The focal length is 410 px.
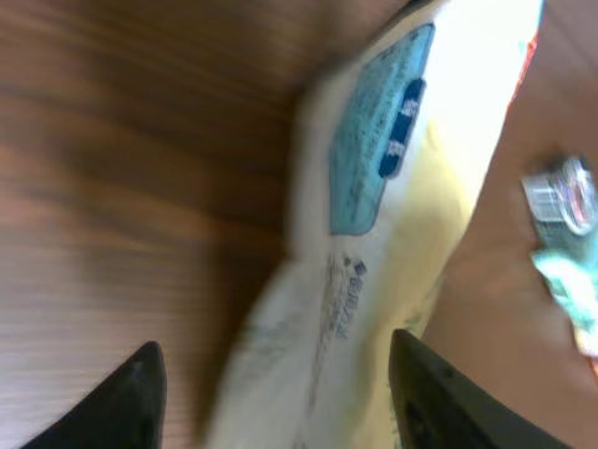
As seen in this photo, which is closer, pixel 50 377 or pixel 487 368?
pixel 50 377

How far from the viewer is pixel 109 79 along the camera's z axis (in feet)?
0.54

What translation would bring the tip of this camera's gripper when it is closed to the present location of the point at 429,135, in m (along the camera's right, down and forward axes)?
(0.047, -0.061, 0.031)

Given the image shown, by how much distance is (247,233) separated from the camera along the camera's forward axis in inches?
8.07

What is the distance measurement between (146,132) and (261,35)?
3.23 inches

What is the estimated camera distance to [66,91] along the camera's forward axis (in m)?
0.15

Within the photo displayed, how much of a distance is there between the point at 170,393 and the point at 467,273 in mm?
284

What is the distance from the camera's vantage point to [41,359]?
5.95 inches

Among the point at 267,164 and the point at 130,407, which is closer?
the point at 130,407

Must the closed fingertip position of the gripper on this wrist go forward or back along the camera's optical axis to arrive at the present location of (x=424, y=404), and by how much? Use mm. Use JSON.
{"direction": "back", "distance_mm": 29}

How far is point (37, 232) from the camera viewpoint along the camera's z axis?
149mm

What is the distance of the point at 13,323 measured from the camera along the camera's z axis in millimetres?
145

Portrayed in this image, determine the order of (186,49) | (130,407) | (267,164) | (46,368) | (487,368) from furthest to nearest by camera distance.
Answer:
1. (487,368)
2. (267,164)
3. (186,49)
4. (46,368)
5. (130,407)

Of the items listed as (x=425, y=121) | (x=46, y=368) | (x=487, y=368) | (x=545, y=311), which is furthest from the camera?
(x=545, y=311)

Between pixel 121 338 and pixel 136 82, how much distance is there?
0.11m

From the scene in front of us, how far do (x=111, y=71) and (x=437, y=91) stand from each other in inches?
5.11

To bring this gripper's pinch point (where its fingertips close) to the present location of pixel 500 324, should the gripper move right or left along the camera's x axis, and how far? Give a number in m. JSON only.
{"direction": "right", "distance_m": 0.173}

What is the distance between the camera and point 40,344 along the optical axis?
0.494 ft

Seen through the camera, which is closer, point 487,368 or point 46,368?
point 46,368

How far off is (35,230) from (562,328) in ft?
1.50

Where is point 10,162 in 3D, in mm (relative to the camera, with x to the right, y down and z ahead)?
(-109, -23, 144)

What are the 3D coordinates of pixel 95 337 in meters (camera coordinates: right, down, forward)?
(-0.085, 0.047, 0.163)

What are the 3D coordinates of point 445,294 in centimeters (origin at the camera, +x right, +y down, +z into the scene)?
(10.5, 5.1, 30.3)

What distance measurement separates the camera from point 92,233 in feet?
0.53

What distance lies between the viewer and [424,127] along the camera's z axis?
0.411ft

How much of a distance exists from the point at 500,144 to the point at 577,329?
0.21 metres

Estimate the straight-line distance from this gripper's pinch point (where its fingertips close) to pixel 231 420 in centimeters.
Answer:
12.6
